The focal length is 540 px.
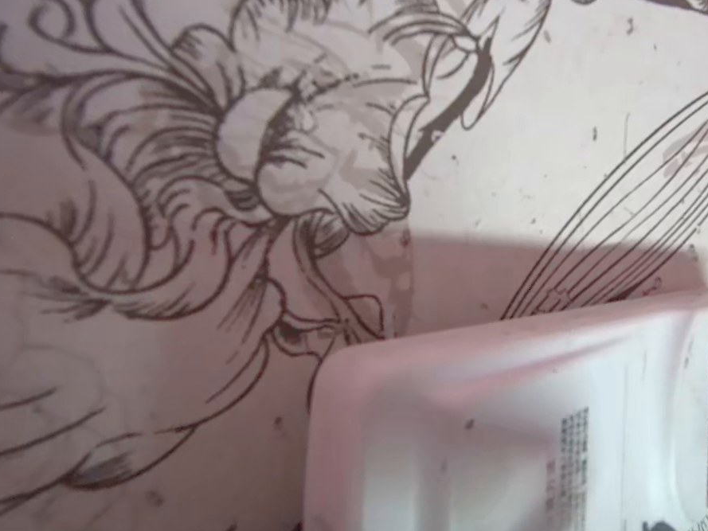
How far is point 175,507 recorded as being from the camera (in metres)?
0.093

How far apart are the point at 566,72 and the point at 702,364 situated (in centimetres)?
7.6

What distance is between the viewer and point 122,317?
0.087 m

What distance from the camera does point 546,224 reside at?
0.398 feet

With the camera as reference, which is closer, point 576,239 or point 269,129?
point 269,129

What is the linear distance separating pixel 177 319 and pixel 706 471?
130 mm

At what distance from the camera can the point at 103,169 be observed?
8.5 cm

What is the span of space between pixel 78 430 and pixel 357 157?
0.056m

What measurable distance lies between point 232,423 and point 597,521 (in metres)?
0.069

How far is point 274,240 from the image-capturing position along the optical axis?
0.095m

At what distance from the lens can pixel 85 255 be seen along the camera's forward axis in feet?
0.278

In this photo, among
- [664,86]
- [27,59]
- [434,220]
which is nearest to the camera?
[27,59]

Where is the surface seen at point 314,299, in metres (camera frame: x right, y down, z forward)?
(-0.006, 0.005, 0.099)

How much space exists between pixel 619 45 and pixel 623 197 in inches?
1.47

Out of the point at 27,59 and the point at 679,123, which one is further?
the point at 679,123

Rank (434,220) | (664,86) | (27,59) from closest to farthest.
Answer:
(27,59)
(434,220)
(664,86)

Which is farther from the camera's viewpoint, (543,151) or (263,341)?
(543,151)

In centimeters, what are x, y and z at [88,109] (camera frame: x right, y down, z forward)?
(-3.4, -2.0, 8.3)

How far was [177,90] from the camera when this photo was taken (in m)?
0.087

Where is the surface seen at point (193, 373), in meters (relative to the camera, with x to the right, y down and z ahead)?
(-0.023, 0.015, 0.092)

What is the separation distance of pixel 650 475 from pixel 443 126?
0.084 metres

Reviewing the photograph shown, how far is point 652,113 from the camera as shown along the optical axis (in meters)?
0.136

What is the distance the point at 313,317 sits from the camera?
3.91 inches
